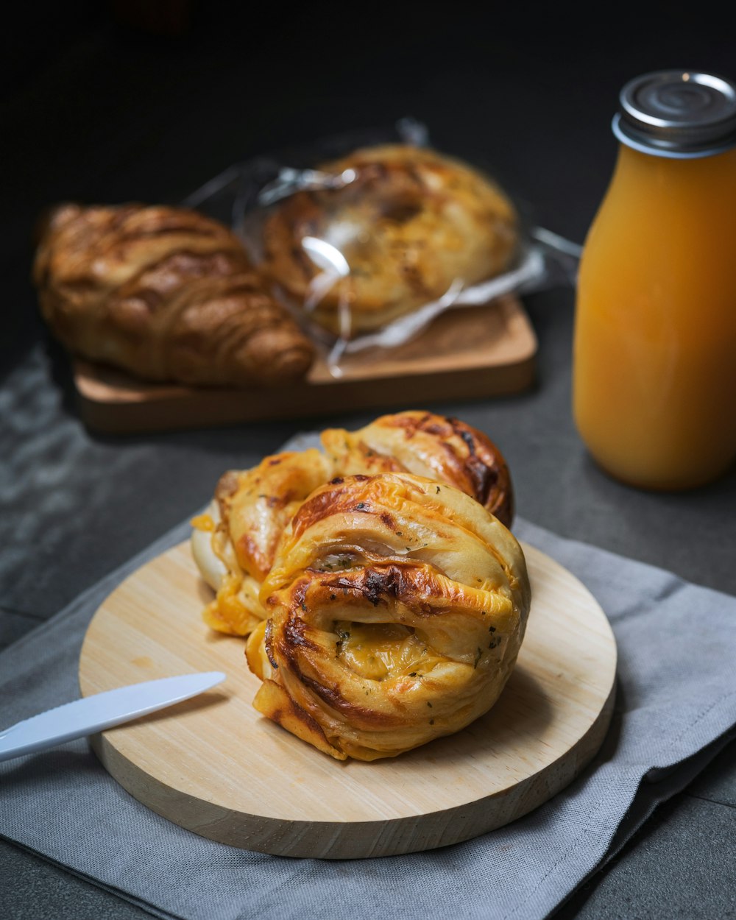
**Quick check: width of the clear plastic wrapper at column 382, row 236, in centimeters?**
12.5

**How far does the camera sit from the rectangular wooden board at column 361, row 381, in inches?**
33.8

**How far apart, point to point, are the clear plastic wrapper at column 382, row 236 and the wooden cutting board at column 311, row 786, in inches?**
13.5

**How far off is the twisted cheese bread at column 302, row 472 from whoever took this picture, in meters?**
0.681

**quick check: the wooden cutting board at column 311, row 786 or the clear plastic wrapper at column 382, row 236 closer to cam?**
wooden cutting board

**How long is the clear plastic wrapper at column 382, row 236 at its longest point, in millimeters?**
188

